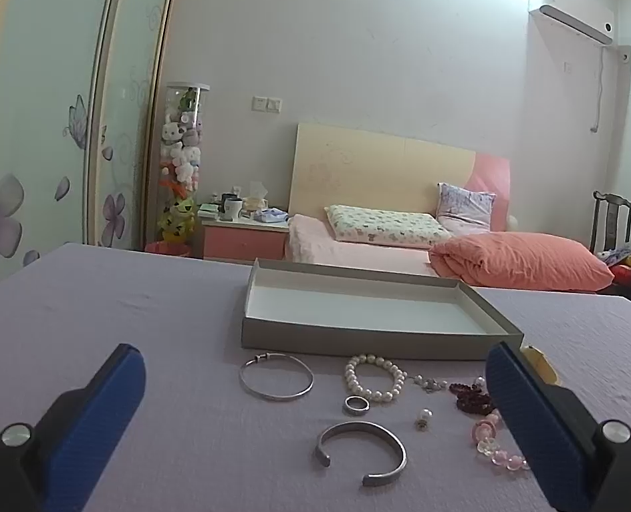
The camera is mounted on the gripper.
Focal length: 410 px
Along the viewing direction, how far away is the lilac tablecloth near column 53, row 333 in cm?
36.5 centimeters
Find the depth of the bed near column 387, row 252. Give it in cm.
201.8 centimeters
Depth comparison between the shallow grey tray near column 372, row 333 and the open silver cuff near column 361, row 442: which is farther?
The shallow grey tray
